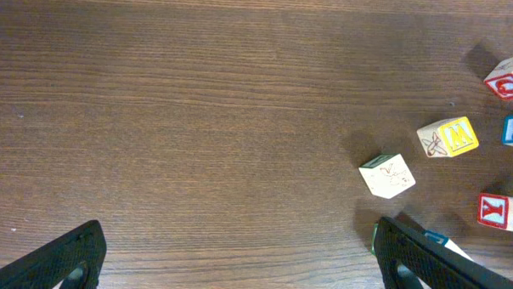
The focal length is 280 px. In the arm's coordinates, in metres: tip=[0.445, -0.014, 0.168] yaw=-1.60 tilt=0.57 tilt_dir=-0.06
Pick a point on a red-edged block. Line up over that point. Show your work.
Red-edged block: at (494, 217)
Spot straight below the gripper: (236, 190)
Offset right in the picture ≈ 0.247 m
Offset up in the picture ≈ -0.022 m
Picture right, in the arm's axes = (cos(yaw), sin(yaw)) = (cos(-1.60), sin(-1.60)) = (-0.029, -1.000)
Picture up, in the arm's axes = (-sin(yaw), cos(yaw)) = (1.000, -0.029)
Move = offset right · picture right + offset up · picture up = 0.247 · (-0.029, -1.000) + (-0.022) · (1.000, -0.029) = (-0.029, -0.246) m
Target = tip + move = (0.445, -0.014) + (-0.029, -0.246) = (0.416, -0.260) m
Distance to move = √((-0.029)² + (-0.246)²) = 0.248 m
Lined up before moving (within 0.02 m)? 0.248 ≥ 0.02, so no
